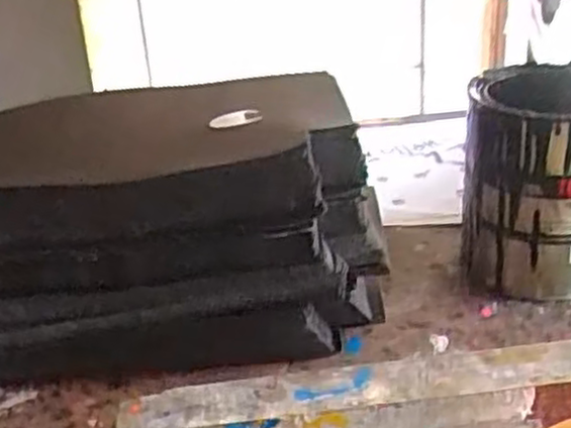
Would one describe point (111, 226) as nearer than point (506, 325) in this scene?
Yes

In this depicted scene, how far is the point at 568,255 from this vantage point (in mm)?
555

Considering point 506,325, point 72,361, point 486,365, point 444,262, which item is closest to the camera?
point 486,365

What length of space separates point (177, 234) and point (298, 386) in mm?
114

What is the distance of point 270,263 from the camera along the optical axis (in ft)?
1.58

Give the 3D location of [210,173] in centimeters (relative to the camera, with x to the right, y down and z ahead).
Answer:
(-4.4, -2.4, 47.6)

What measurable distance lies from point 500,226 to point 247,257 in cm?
18.4

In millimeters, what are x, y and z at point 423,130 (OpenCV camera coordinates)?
(144, -87, 835)

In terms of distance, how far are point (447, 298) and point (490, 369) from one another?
0.427 feet

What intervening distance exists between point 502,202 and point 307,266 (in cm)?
14.8

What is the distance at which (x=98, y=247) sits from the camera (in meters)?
0.47

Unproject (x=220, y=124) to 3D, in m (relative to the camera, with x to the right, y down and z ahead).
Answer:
(-0.043, -0.060, 0.536)

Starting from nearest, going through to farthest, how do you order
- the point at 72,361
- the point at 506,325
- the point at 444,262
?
the point at 72,361 < the point at 506,325 < the point at 444,262

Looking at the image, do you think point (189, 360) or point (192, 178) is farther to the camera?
point (189, 360)

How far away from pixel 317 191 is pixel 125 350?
157mm

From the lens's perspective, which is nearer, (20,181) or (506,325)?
(20,181)

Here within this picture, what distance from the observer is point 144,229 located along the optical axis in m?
0.48

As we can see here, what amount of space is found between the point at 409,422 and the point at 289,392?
0.224 feet

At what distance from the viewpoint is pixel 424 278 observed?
607 mm

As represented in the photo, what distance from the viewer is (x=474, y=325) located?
54.8 cm

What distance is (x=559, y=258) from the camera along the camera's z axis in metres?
0.56

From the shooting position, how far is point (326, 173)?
1.617 ft

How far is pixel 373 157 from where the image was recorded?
0.80 metres
